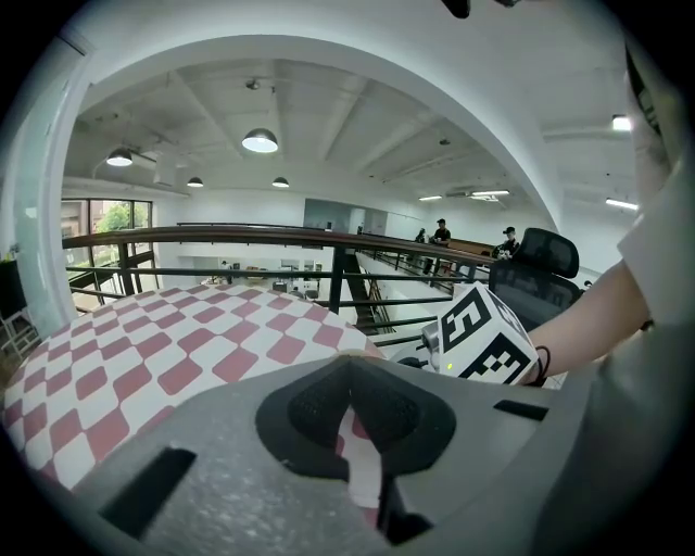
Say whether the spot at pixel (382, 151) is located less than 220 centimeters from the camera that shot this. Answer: no
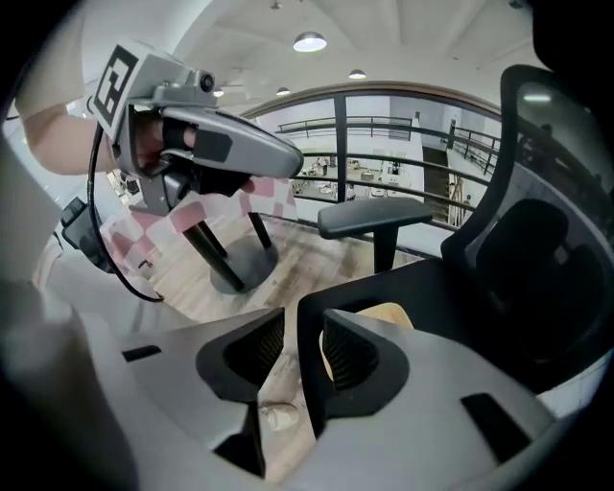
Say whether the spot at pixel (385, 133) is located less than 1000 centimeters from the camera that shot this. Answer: yes
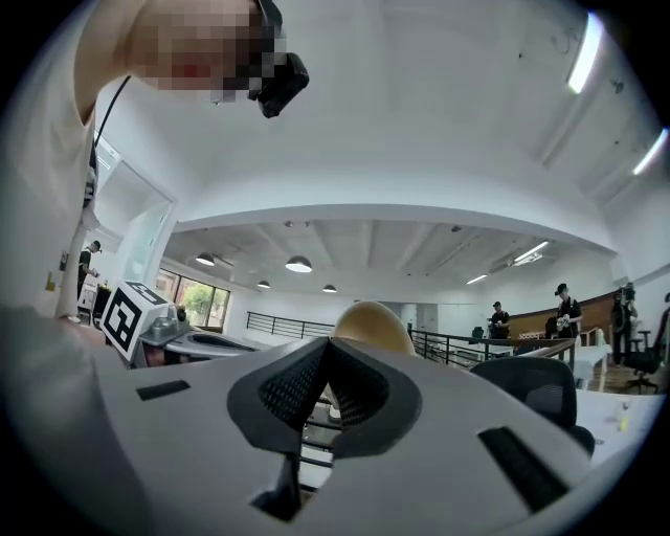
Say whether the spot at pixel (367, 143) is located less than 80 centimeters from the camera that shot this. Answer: no
